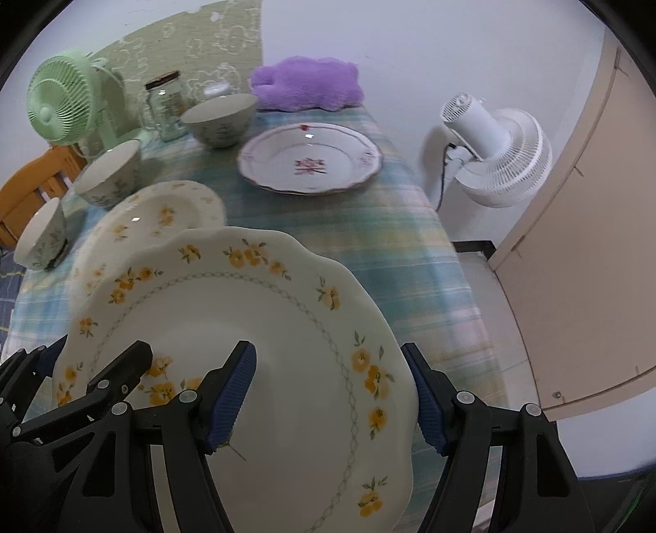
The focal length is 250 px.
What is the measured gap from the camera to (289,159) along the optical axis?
306 millimetres

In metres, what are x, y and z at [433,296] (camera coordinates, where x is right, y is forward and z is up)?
(0.097, 0.214, -0.015)

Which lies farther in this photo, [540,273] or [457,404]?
[540,273]

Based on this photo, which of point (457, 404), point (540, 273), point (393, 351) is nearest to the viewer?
point (457, 404)

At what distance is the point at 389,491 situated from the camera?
6.6 cm

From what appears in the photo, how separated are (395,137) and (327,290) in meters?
0.641

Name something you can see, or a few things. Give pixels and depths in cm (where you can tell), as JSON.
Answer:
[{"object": "white fan", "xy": [496, 152], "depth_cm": 40.9}, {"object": "red-flowered plate", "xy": [310, 158], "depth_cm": 30.9}, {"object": "beige door", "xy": [595, 246]}]

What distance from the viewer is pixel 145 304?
0.427 feet

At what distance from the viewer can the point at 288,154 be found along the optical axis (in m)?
0.311

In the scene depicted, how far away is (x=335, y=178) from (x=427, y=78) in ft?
1.512

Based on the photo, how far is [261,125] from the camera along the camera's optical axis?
378mm

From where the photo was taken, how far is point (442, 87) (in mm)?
450

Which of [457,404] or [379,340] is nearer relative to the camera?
[457,404]

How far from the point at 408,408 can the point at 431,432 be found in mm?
14

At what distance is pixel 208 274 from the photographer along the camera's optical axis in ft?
0.458

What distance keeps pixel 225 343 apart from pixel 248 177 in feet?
0.614

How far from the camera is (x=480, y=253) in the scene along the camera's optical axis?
1170 millimetres

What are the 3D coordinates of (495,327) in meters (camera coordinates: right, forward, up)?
(0.782, 0.962, -0.216)
